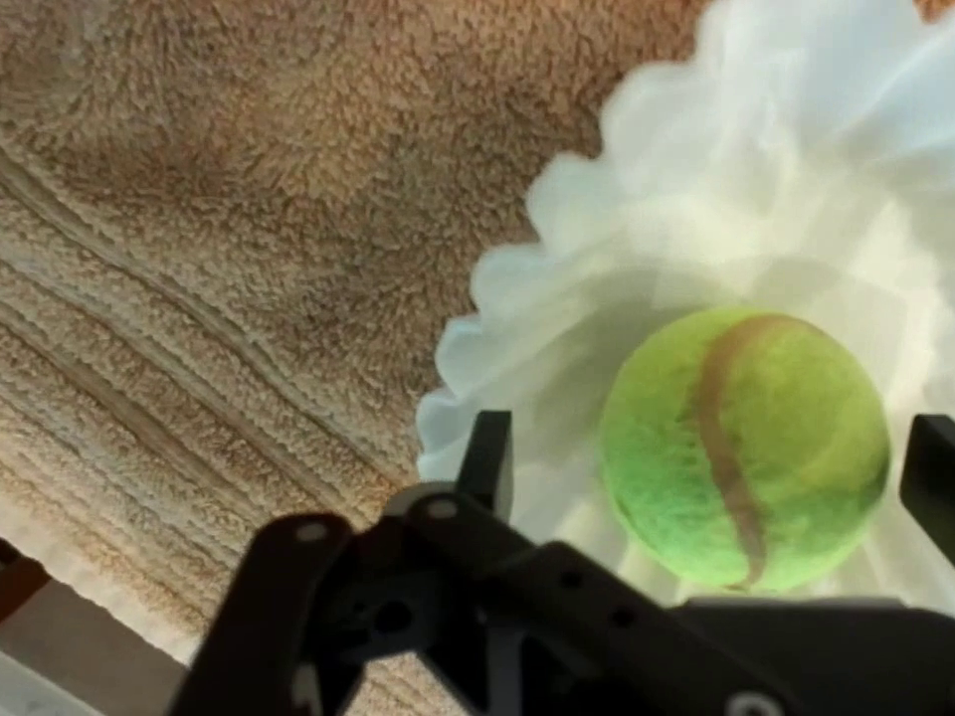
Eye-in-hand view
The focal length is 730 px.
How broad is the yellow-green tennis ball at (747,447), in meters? approximately 0.060 m
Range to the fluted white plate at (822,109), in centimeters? approximately 13.8 cm
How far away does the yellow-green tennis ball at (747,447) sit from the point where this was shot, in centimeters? approximately 14.4 cm
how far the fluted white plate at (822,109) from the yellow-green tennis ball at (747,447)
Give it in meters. approximately 0.066 m
